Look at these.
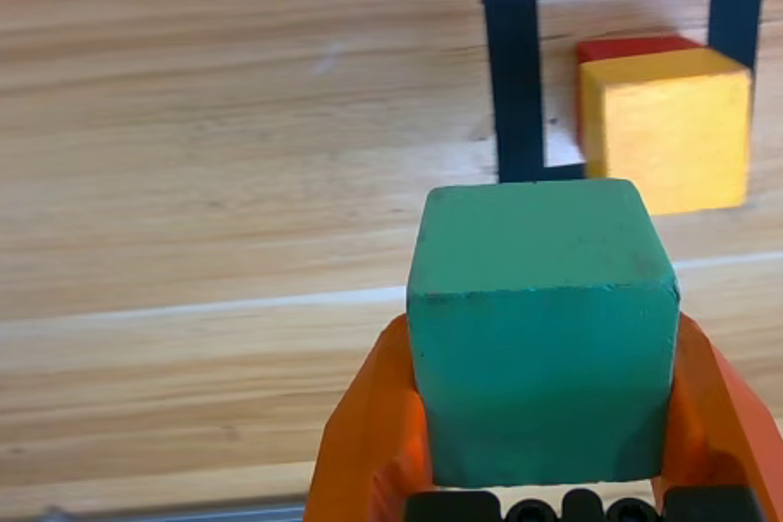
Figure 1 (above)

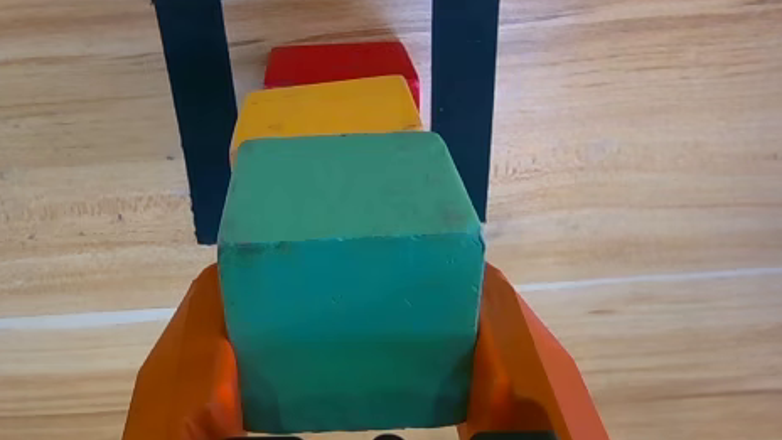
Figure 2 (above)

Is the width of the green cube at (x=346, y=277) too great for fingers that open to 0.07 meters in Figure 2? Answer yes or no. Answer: no
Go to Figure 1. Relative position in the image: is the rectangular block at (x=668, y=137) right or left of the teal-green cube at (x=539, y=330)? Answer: right
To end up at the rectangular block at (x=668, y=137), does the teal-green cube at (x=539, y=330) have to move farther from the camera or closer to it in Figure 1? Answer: farther
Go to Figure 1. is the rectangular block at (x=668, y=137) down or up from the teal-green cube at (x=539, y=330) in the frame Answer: up
